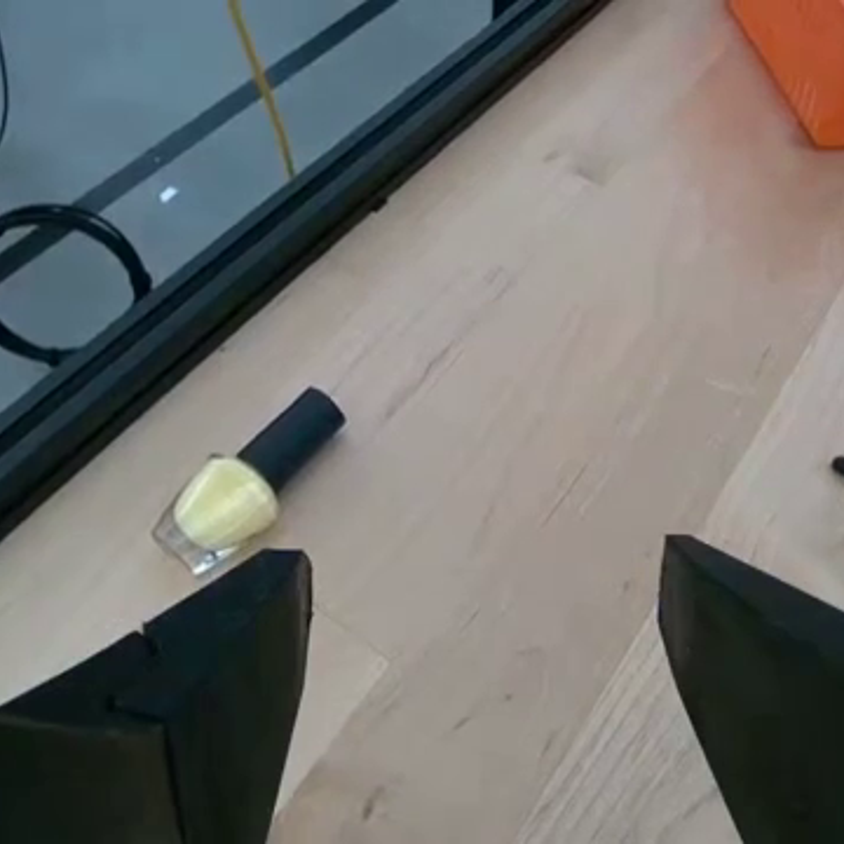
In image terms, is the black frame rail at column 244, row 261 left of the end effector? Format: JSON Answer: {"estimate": true}
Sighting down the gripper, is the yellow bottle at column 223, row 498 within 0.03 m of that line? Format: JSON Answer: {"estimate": false}
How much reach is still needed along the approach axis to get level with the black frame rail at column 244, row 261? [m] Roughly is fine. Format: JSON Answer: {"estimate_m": 0.16}
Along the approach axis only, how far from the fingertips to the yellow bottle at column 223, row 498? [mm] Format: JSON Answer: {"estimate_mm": 90}
